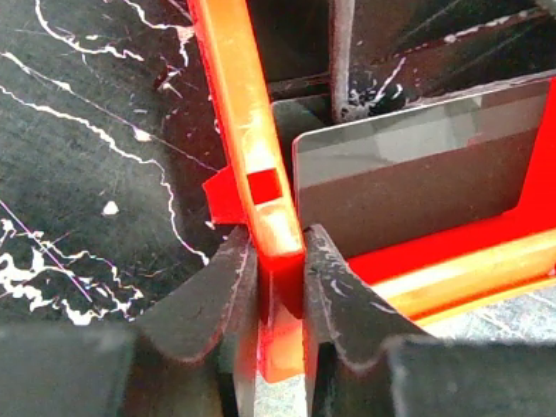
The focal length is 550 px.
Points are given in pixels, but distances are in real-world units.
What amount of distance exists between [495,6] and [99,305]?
147 mm

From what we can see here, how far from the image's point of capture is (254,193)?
0.12m

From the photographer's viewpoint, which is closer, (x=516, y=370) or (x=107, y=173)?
(x=516, y=370)

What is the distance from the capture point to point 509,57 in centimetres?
13.7

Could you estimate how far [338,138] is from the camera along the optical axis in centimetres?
16.8

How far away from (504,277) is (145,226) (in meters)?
0.12

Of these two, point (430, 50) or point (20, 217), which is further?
point (20, 217)

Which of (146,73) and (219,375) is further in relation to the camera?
(146,73)

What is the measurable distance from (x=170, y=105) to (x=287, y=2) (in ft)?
0.17

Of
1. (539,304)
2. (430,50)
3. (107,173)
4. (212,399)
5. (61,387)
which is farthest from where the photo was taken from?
(539,304)

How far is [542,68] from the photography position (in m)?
0.13

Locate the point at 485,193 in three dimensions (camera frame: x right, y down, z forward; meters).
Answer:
(0.071, -0.005, 0.189)

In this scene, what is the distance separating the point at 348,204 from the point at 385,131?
2.7 centimetres

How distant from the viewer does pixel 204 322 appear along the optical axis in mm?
84

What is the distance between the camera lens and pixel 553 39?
0.410 ft

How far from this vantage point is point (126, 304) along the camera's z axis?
187mm

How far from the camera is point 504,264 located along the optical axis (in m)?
0.17

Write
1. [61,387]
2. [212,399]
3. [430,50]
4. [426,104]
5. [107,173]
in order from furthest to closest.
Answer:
[107,173], [426,104], [430,50], [212,399], [61,387]

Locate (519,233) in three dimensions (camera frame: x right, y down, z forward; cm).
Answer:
(7.7, 0.8, 17.4)

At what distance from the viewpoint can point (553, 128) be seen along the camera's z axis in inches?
6.88

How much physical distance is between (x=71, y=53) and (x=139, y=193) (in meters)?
0.05

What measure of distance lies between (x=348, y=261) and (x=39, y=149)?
0.354 ft

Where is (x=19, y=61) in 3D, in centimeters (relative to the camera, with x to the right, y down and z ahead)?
(-8.6, -4.9, 18.1)
